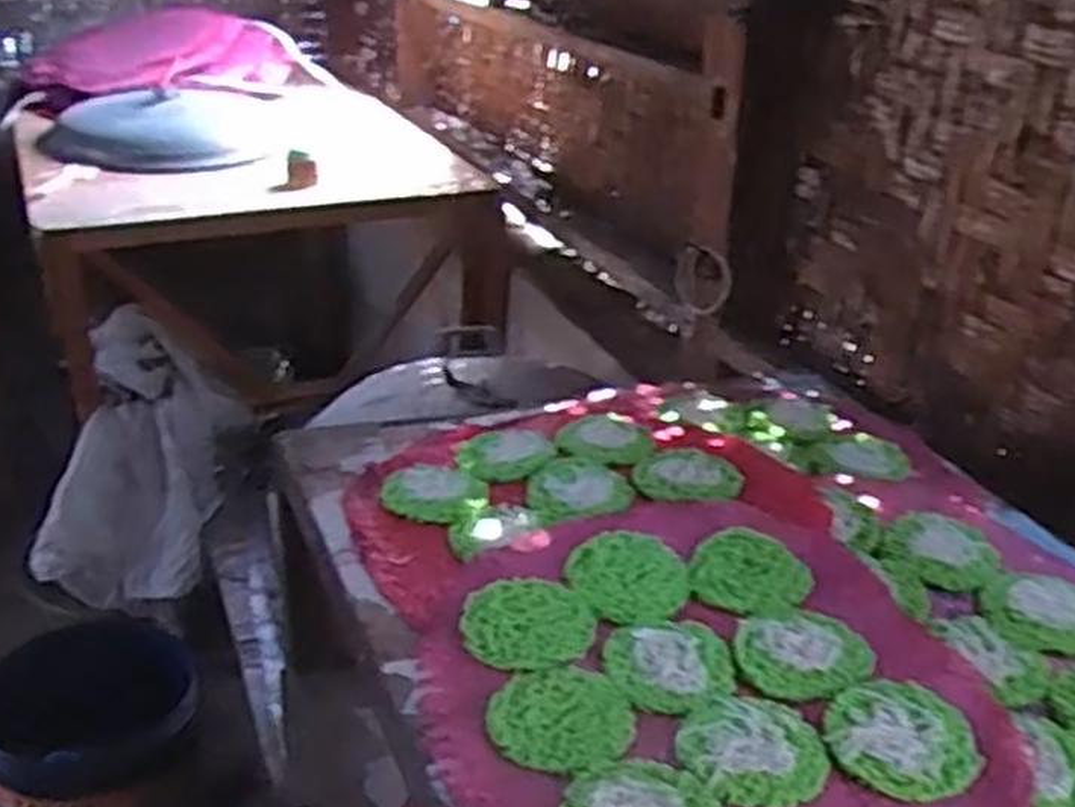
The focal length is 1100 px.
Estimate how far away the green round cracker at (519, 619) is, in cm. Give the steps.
Opposite edges: (458, 625), (597, 625)
True span ≈ 8.7 cm
Span in pixels = 597 - 458 = 139 px
Depth = focal length · true span / span in pixels = 1100 · 8.7 / 139 = 68.8 cm
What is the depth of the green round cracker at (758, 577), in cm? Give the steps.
Opposite edges: (689, 577), (813, 578)
True span ≈ 8.4 cm
Span in pixels = √((813 - 689)² + (578 - 577)²) = 124 px
Depth = focal length · true span / span in pixels = 1100 · 8.4 / 124 = 74.5 cm
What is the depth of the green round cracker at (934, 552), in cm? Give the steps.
Opposite edges: (885, 527), (997, 575)
True span ≈ 8.8 cm
Span in pixels = √((997 - 885)² + (575 - 527)²) = 122 px
Depth = focal length · true span / span in pixels = 1100 · 8.8 / 122 = 79.3 cm
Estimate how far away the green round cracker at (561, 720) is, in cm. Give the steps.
Opposite edges: (484, 720), (636, 721)
True span ≈ 8.7 cm
Span in pixels = √((636 - 484)² + (721 - 720)²) = 152 px
Depth = focal length · true span / span in pixels = 1100 · 8.7 / 152 = 63.0 cm
